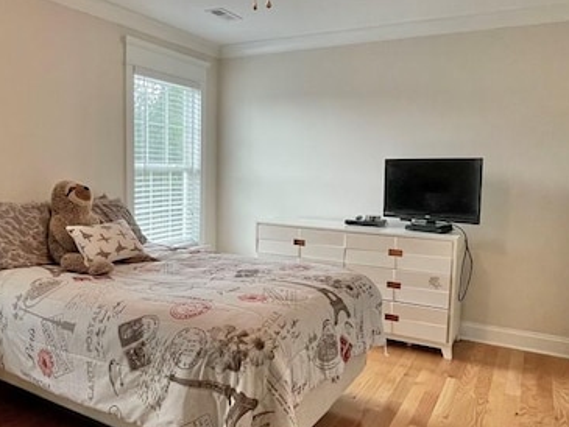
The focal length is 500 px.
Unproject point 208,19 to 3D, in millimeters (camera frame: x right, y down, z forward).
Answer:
(-596, -1489, 3769)

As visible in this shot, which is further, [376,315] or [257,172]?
[257,172]

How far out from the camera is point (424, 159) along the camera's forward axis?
3.75 metres

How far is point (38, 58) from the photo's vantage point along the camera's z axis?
298 centimetres

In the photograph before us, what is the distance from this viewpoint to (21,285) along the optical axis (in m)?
2.24

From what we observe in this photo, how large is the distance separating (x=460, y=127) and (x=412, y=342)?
163 cm

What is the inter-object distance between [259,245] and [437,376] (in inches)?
63.5

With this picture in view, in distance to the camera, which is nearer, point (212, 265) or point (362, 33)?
point (212, 265)

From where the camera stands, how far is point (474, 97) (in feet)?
12.4

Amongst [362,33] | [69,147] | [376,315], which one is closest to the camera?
[376,315]

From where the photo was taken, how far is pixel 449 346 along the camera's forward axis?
3499mm

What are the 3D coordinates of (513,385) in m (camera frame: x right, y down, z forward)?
(1.37, 1.04, 3.13)

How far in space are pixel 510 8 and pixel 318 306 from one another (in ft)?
8.70

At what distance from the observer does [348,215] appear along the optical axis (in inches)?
168

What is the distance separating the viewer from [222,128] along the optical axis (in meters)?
4.77

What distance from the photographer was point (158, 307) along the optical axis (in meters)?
1.93

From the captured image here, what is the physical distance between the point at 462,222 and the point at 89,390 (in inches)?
105

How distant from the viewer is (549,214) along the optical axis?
362 centimetres

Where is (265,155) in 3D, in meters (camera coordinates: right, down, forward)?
(-0.19, -0.54, 4.58)

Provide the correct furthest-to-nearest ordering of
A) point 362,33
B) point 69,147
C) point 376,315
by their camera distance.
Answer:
point 362,33 → point 69,147 → point 376,315

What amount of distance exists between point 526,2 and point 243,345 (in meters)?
3.03

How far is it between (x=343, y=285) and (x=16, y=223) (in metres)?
1.79
